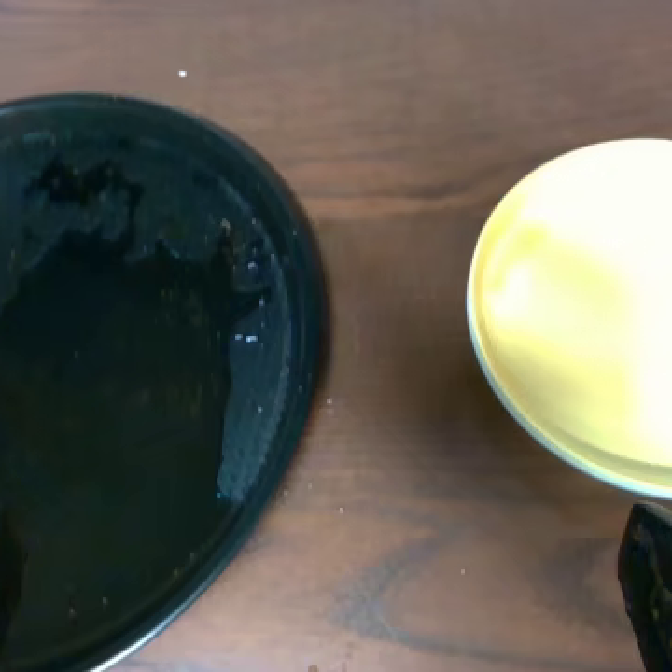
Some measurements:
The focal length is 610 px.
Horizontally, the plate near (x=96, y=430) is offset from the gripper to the left.
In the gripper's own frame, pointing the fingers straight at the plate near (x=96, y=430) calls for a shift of 0.12m to the left and 0.11m down.
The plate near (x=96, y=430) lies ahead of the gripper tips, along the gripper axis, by 0.20m.
